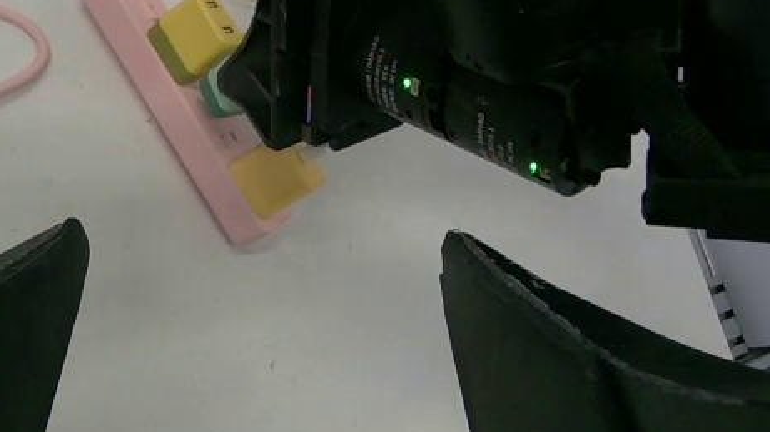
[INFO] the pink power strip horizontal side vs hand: left
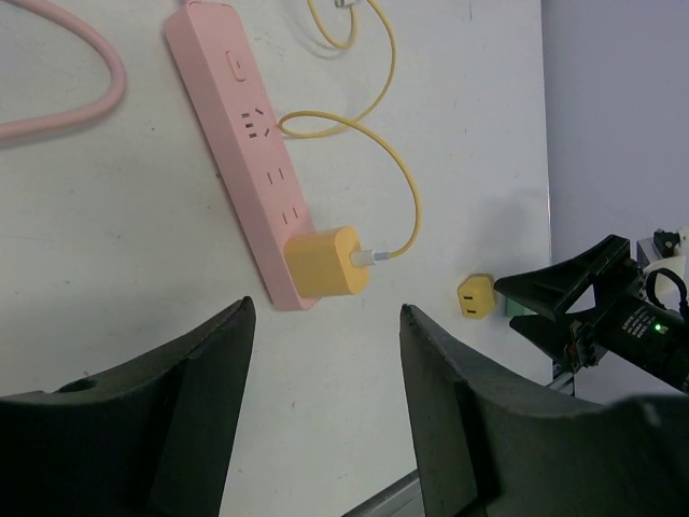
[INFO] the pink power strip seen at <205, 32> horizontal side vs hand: left
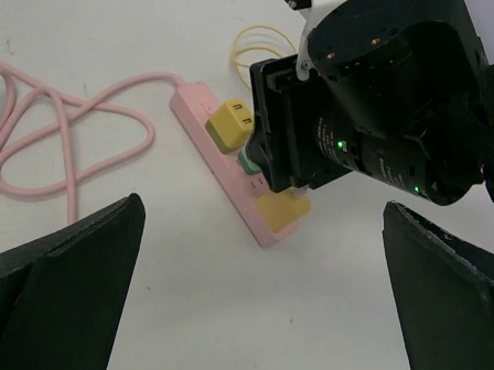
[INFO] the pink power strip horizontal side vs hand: left
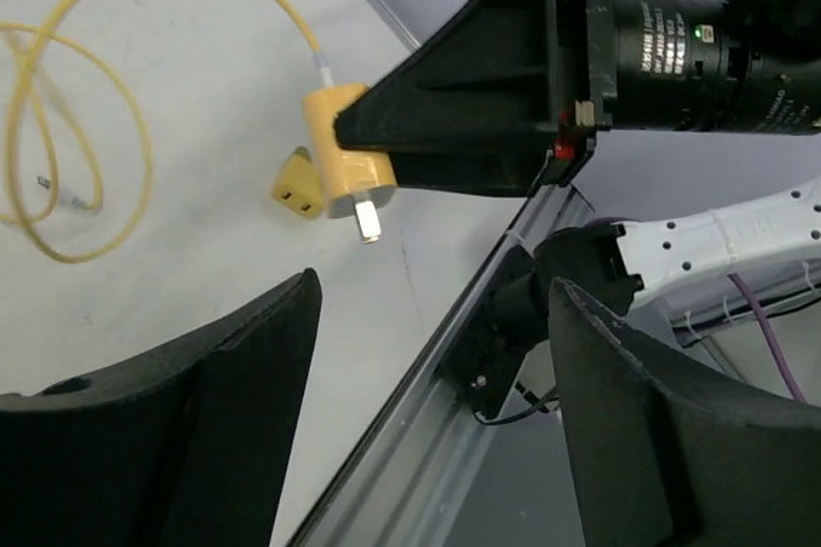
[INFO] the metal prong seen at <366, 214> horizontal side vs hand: left
